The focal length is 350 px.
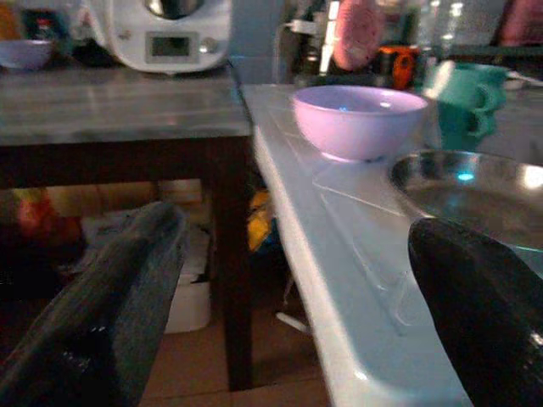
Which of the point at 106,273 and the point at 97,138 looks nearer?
the point at 106,273

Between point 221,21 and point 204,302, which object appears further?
point 204,302

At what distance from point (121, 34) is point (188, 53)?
0.162 m

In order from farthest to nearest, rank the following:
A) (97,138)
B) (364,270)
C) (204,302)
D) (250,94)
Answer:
(204,302) → (250,94) → (97,138) → (364,270)

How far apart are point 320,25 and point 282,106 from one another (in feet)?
1.203

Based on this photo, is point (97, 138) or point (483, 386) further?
point (97, 138)

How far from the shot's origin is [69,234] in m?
1.114

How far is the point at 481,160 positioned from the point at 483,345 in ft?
0.980

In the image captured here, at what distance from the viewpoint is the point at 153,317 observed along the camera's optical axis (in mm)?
76

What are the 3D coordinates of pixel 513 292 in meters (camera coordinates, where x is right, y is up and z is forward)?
(0.044, -0.017, 0.064)

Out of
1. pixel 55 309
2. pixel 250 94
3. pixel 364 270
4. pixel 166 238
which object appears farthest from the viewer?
pixel 250 94

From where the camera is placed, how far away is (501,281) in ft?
0.218

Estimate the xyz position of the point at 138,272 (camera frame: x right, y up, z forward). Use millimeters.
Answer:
(-27, -14, 69)

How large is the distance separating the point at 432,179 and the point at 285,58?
89.2 centimetres

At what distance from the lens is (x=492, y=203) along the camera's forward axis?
297 millimetres

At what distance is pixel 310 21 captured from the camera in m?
0.901

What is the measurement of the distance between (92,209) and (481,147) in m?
1.040

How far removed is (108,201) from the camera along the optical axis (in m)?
1.058

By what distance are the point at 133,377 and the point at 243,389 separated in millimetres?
961

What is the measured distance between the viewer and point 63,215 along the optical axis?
3.498ft

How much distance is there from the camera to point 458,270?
0.253 ft

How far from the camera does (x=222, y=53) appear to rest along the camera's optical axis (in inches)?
32.25

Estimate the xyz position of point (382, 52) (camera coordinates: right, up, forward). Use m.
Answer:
(0.236, 0.333, 0.771)
